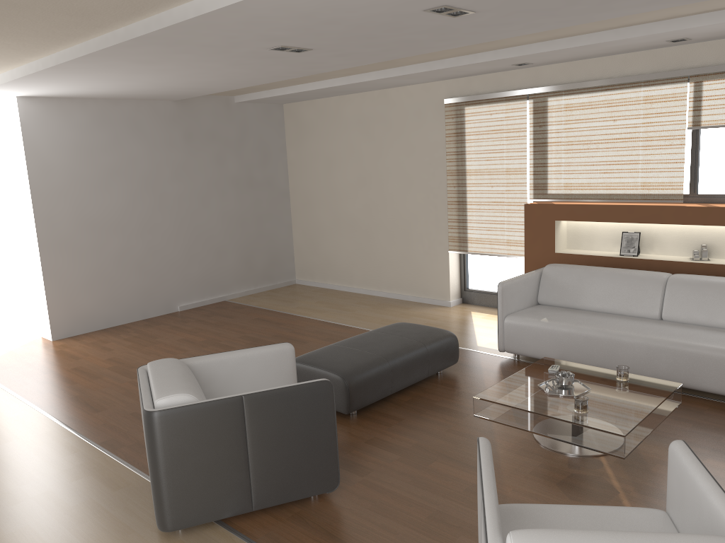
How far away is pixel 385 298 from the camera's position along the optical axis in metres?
7.82

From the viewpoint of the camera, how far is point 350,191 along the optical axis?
800 centimetres

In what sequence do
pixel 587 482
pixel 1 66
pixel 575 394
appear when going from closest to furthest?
pixel 587 482, pixel 575 394, pixel 1 66

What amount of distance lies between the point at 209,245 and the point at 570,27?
5.03 metres

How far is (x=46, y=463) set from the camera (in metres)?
3.85

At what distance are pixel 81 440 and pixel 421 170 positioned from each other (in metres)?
4.55

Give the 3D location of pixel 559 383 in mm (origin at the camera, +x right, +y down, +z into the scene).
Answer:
(1203, 685, 3832)

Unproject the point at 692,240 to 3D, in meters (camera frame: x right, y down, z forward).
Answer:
(2.88, -0.27, 5.47)

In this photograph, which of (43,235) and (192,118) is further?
(192,118)

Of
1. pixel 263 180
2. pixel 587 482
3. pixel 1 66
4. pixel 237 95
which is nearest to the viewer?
pixel 587 482

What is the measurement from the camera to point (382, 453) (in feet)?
12.3

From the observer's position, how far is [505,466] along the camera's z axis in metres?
3.51

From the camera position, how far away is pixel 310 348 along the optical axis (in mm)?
5909

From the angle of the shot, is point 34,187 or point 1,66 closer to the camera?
point 1,66

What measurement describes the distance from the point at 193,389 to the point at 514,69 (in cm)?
464

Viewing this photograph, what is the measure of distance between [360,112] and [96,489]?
542 centimetres

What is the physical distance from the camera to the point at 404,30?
391cm

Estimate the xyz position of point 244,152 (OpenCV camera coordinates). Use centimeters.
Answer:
(-154, -156, 820)

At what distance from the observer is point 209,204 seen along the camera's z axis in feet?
25.9

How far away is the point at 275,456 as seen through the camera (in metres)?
3.10

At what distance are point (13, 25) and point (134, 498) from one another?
2750 millimetres

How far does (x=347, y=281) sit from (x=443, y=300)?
5.09ft

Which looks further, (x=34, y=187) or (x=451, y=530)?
(x=34, y=187)
